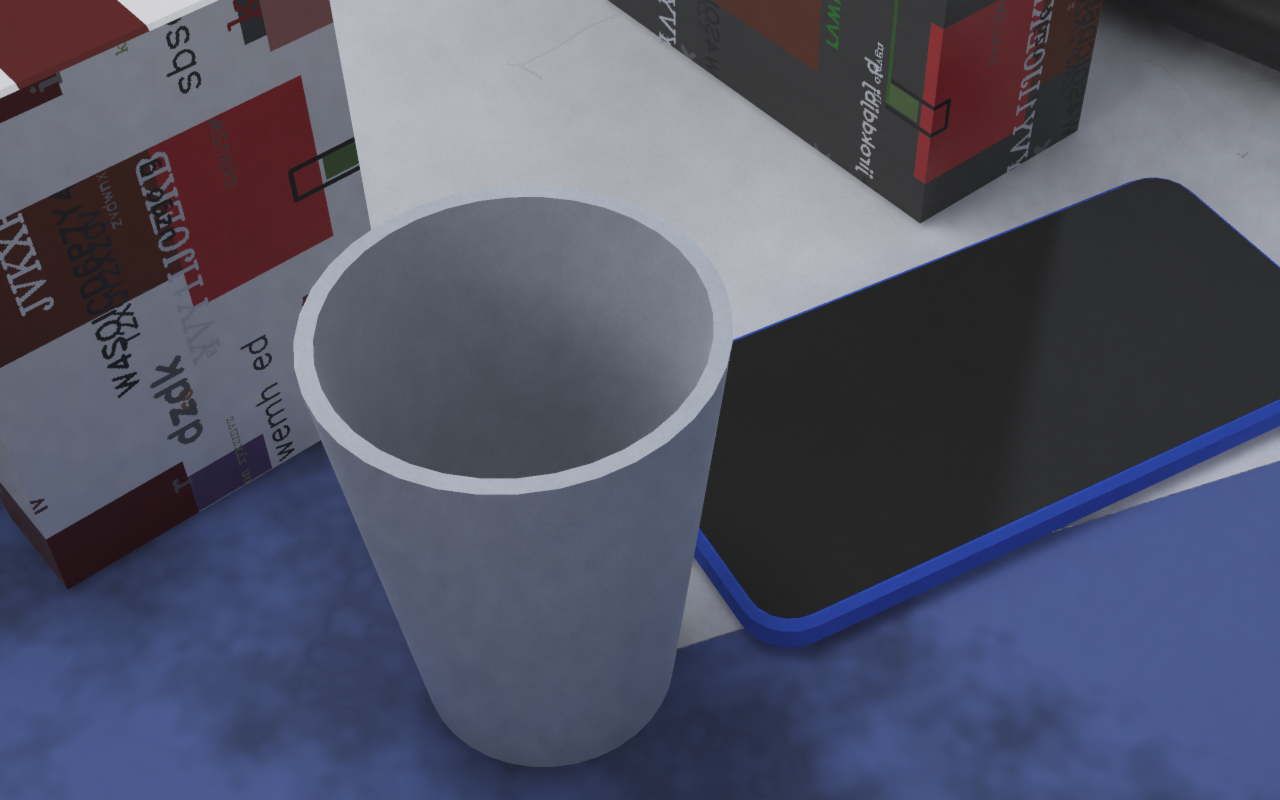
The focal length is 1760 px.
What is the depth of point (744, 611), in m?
0.333
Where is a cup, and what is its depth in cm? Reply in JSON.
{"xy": [521, 389], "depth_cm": 31.8}
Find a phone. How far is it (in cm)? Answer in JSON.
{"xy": [983, 405], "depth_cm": 36.6}
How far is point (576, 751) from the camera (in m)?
0.315
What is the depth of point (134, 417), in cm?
33.4
